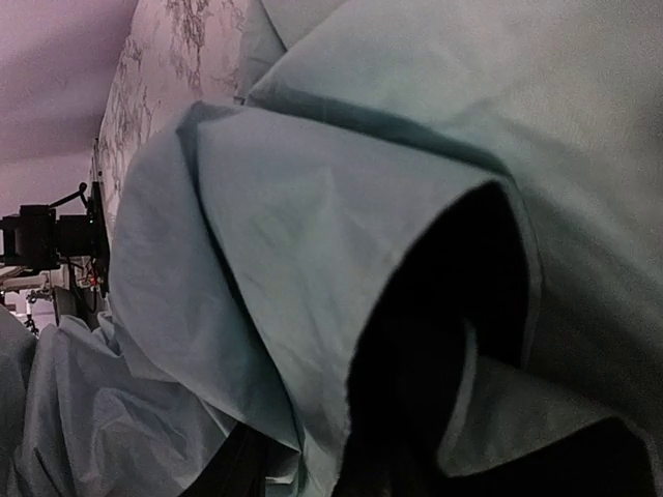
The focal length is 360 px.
**Question:** Estimate how far the surface at [407, 384] lies from the surface at [125, 247] in the physical scene. Roughly is fine. Spell it out.
**Answer:** eighty-three millimetres

**Question:** Tell me which of the surface at [251, 45] and the surface at [124, 26] sits nearer to the lens.
**Answer:** the surface at [251, 45]

**Question:** How far are the surface at [153, 172] and the surface at [225, 220] from each other? Roughly is fine. Spell it out.
**Answer:** thirty millimetres

**Question:** depth from camera for the surface at [570, 318]
Roughly is fine. Spell it out.
**Answer:** sixty-five millimetres

**Question:** The surface at [153, 172] — depth? Roughly is fine. Spell it out.
**Answer:** ninety-two millimetres

**Question:** What distance is there between the surface at [570, 318] and the surface at [124, 26]? Roughly is fine. Spell it out.
**Answer:** six hundred forty-six millimetres

**Question:** What depth does the camera see the surface at [407, 384] at? Roughly is fine. Spell it out.
**Answer:** seventy-six millimetres

**Question:** Report the depth value at the surface at [125, 247]. Roughly is fine. Spell it out.
**Answer:** ninety-one millimetres

